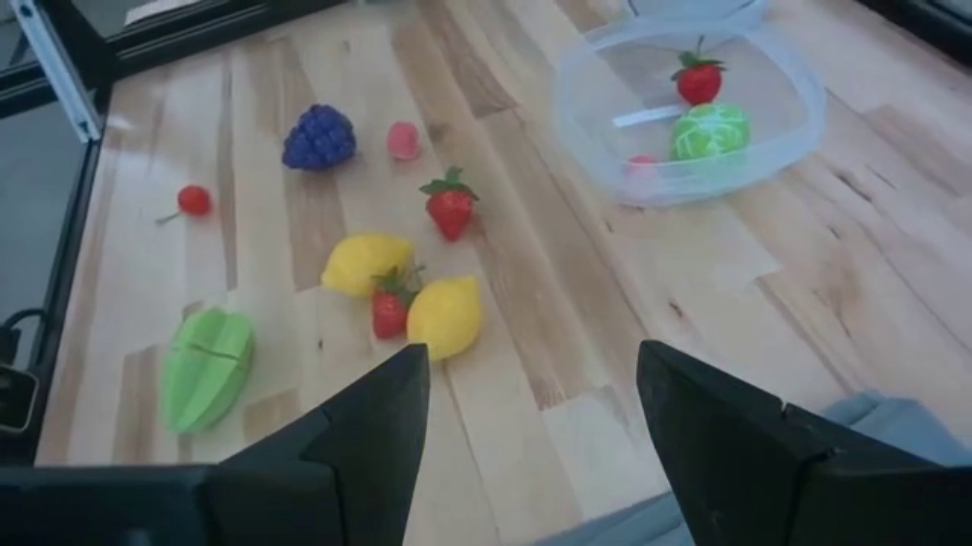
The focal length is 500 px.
To make more packing room between the gripper and the small pink fruit at column 403, row 134, which direction should the small pink fruit at column 403, row 134 be pushed, as seen from the camera, right or left?
left
Taking the small pink fruit at column 403, row 134 as zero, is the gripper's sideways error toward the camera's left or right?
right
To pass between the red toy strawberry at column 696, row 78 and the small red strawberry at column 450, row 203 without going around either, which side of the red toy strawberry at column 696, row 78 should the fingers skim past, right or left?
left
If I poke the red toy strawberry at column 696, row 78 on its right side, will it slide toward the centre of the photo?
yes
